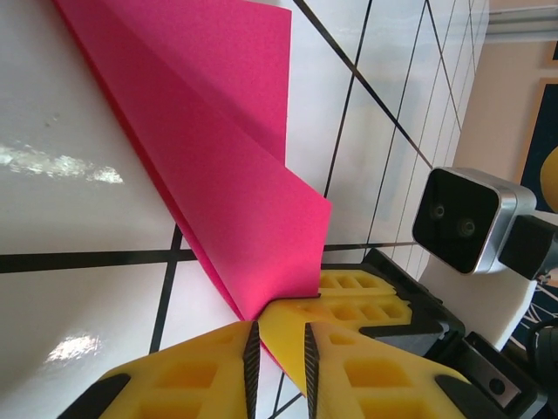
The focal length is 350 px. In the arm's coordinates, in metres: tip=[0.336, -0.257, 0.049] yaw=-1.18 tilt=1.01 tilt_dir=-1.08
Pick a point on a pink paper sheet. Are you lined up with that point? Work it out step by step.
Pink paper sheet: at (193, 73)
Where the gripper would land if it went straight down: (180, 291)
Offset right in the image ≈ 0.011 m
Offset up in the image ≈ 0.067 m
Image right, in the arm's axes = (cos(yaw), sin(yaw)) = (cos(-1.18), sin(-1.18)) = (0.381, -0.925)
Image up, in the arm's axes = (-sin(yaw), cos(yaw)) = (0.925, 0.381)
Move = offset right × image right + offset up × image up = 0.011 × (0.381, -0.925) + 0.067 × (0.925, 0.381) = (0.066, 0.015) m
Target = tip + move = (0.336, -0.257) + (0.066, 0.015) = (0.402, -0.242) m
Distance to move = √(0.066² + 0.015²) = 0.068 m
Lined up (within 0.02 m)? 0.068 ≥ 0.02, so no
